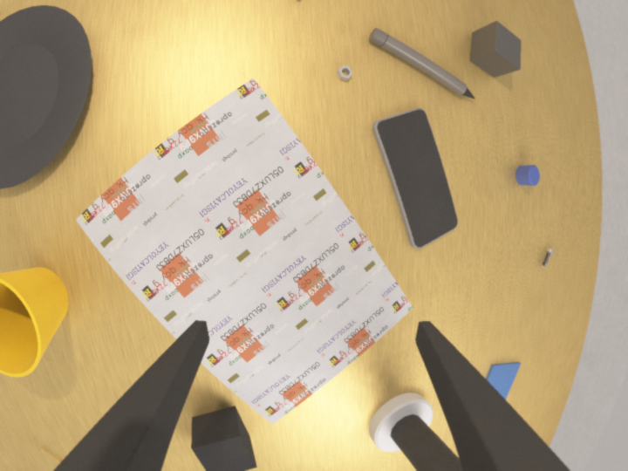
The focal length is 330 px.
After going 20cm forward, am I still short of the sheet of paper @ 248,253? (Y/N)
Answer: N
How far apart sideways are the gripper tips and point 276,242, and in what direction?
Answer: left 3.4cm
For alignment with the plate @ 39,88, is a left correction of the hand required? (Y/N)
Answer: Y
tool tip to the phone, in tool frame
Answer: right 10.9cm, up 3.9cm, forward 21.2cm
